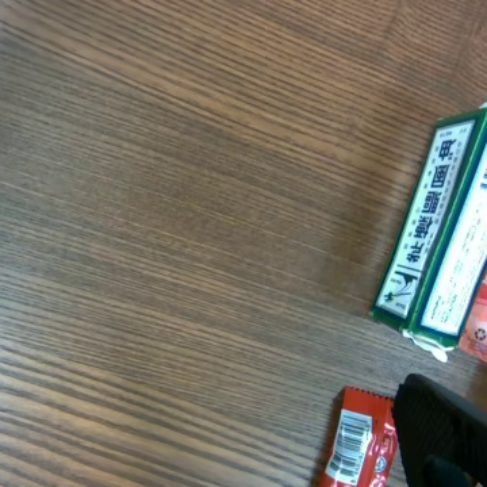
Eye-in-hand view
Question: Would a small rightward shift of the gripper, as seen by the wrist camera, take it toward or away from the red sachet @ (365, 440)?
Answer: toward

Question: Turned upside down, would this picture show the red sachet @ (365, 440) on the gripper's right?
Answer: no

